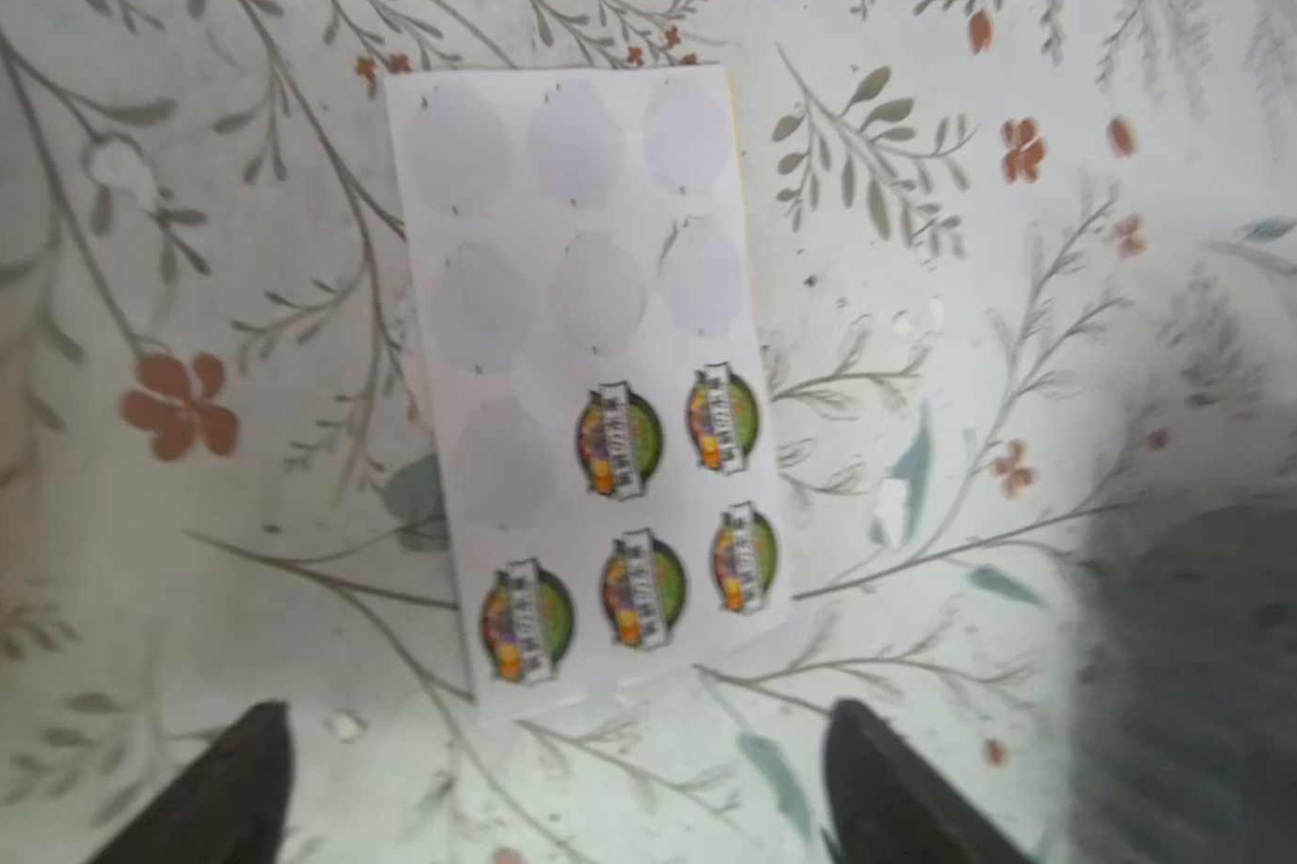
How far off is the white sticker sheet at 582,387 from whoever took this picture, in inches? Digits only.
5.1
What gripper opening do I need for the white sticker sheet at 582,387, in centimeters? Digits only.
7.2
